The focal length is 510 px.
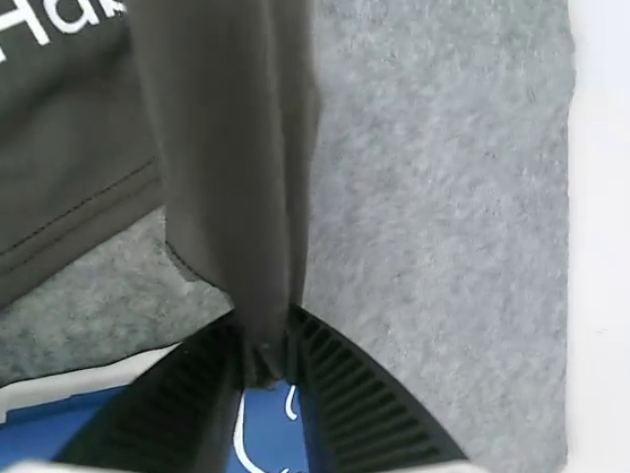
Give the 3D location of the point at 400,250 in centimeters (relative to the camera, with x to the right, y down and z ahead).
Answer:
(4.8, 0.8, 28.7)

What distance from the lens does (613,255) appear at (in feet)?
1.148

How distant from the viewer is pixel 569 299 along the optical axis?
1.294ft

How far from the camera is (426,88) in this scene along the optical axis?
26.0cm

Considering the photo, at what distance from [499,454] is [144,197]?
14.93 inches

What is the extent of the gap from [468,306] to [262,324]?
0.788 ft

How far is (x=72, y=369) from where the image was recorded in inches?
8.06

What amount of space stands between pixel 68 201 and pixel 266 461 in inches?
5.13

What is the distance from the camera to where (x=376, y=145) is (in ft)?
0.827

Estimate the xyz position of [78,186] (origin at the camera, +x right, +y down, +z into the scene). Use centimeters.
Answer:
(-8.5, -1.8, 18.4)

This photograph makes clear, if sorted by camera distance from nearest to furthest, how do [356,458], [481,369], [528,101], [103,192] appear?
1. [356,458]
2. [103,192]
3. [528,101]
4. [481,369]

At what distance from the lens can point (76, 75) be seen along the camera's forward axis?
0.172 metres

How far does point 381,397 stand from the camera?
9.9cm

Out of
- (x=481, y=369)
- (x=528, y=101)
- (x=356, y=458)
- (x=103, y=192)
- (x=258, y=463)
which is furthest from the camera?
(x=481, y=369)

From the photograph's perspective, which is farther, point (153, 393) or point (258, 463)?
point (258, 463)

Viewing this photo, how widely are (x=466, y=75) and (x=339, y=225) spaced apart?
10.7cm

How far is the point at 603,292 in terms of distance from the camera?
1.201ft

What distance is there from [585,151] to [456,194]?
4.10 inches

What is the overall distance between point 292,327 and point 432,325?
214 mm

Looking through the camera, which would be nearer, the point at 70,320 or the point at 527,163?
the point at 70,320

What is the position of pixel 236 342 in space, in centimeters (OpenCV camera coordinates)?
(-1.8, 2.5, 12.0)

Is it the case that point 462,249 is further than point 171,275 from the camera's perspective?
Yes

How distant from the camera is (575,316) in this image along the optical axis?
39.3 cm
